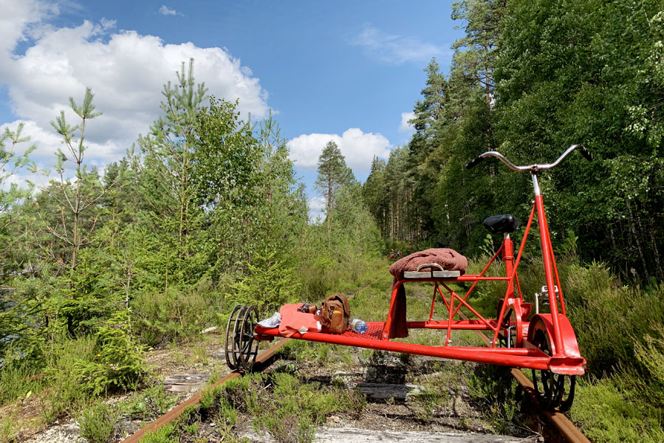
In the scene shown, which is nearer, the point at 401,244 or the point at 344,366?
the point at 344,366

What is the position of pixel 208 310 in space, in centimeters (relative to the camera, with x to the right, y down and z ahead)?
(-266, 192, 712)

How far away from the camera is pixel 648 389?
2957 mm

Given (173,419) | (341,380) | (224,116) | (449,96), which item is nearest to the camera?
(173,419)

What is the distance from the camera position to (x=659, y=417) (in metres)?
2.65

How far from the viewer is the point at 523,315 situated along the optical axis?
368 cm

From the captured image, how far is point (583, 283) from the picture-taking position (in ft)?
17.3

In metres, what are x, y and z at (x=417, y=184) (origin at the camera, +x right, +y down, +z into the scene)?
(11.82, -5.04, 45.53)

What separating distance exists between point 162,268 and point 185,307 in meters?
1.18

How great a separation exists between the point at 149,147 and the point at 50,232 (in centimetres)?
496

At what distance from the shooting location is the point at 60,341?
4844 millimetres

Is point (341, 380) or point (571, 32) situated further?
point (571, 32)

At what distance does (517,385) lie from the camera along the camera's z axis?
134 inches

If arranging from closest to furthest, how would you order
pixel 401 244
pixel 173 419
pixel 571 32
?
pixel 173 419 < pixel 571 32 < pixel 401 244

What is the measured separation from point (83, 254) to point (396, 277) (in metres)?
4.76

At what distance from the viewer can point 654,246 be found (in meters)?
8.45

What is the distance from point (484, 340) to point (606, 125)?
278 inches

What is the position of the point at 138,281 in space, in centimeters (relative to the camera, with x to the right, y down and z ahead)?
(-362, 112, 617)

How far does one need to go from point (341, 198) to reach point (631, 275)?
84.7ft

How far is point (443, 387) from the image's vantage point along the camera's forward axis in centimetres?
347

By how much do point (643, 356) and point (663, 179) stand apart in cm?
612

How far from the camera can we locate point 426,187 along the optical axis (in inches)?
1694

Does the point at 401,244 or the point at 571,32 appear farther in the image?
the point at 401,244
